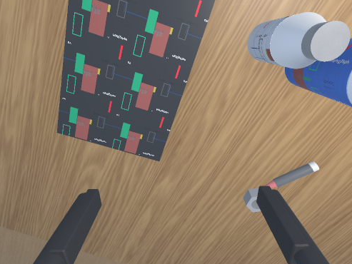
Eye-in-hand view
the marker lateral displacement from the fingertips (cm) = 20.6 right
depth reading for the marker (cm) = 33.5
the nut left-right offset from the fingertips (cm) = 13.4 right
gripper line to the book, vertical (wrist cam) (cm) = 7.0 up
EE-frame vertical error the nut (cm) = 18.5 down
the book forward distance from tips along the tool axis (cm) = 18.0
